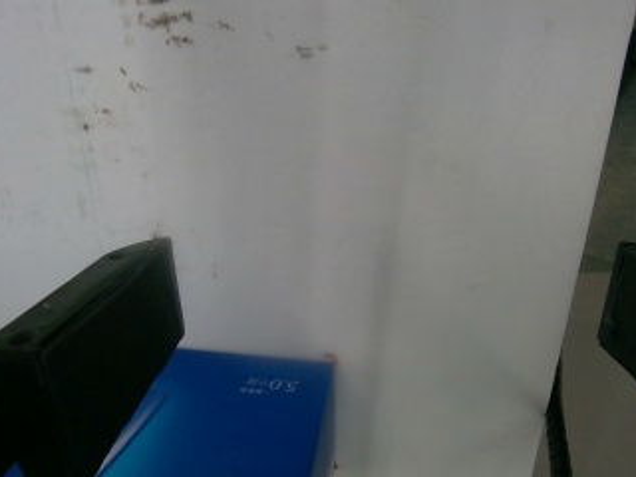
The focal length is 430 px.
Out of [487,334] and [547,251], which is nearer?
[547,251]

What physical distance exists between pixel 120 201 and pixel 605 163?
1.151 feet

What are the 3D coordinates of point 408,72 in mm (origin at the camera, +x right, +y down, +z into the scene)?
(47, -86, 220)

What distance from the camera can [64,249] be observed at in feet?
0.941

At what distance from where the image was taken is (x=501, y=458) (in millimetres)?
287

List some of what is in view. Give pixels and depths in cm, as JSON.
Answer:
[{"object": "blue box", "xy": [233, 418], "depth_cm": 23.5}]

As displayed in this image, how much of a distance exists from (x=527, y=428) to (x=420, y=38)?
0.826 ft

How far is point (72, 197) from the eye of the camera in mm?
274

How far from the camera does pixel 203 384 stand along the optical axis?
263mm

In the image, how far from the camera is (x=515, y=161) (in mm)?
225

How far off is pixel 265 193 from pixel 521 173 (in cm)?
14.4

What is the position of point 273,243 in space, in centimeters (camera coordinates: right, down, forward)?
(-2.7, 0.3, 26.2)

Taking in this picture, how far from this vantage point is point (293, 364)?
11.00 inches

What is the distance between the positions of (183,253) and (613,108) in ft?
0.836

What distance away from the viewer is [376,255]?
0.254m

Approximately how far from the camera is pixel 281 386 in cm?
25.9

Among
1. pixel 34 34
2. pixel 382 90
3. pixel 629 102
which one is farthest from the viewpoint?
pixel 629 102

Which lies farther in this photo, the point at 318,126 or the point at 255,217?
the point at 255,217
